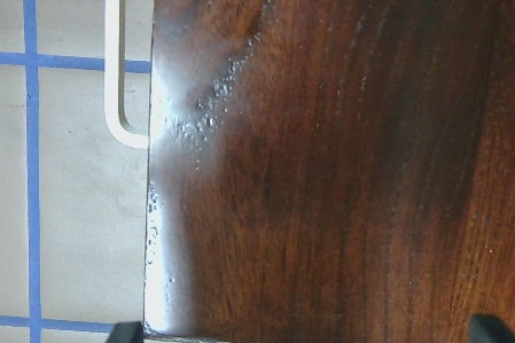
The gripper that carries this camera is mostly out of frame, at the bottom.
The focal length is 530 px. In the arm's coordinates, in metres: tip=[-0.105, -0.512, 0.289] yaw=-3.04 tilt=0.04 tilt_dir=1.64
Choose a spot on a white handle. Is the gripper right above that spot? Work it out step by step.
White handle: at (118, 126)
Spot straight below the gripper: (289, 236)
Gap right in the picture ~ -0.089 m
Gap up in the picture ~ 0.047 m
Picture right, in the arm's axes = (cos(yaw), sin(yaw)) = (cos(-3.04), sin(-3.04)) = (-0.995, -0.101)
Picture up, in the arm's axes = (-sin(yaw), cos(yaw)) = (0.101, -0.995)
Move = gap right * picture right + gap up * picture up = -0.089 * (-0.995, -0.101) + 0.047 * (0.101, -0.995) = (0.093, -0.038) m
Target = tip + move = (-0.105, -0.512) + (0.093, -0.038) = (-0.012, -0.550) m
Length of the move = sqrt(0.093**2 + (-0.038)**2) = 0.100 m
Lined up (within 0.02 m)? 0.100 >= 0.02, so no
